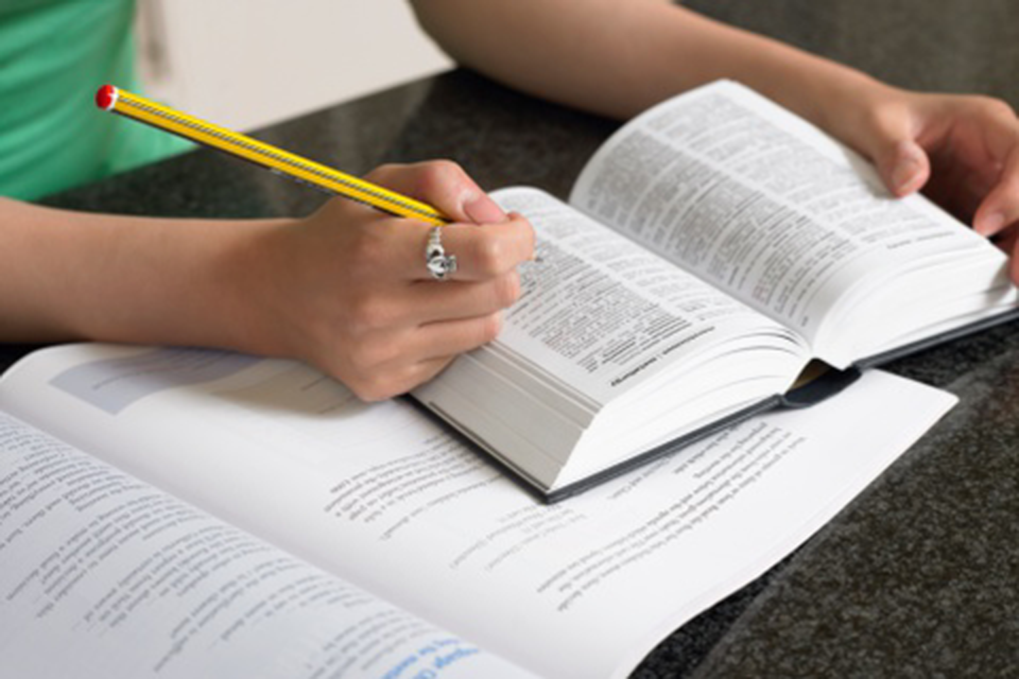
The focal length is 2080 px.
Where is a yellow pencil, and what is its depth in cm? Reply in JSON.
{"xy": [262, 153], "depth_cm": 69.6}
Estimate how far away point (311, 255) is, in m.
0.755
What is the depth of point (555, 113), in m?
1.003
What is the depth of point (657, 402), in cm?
71.2
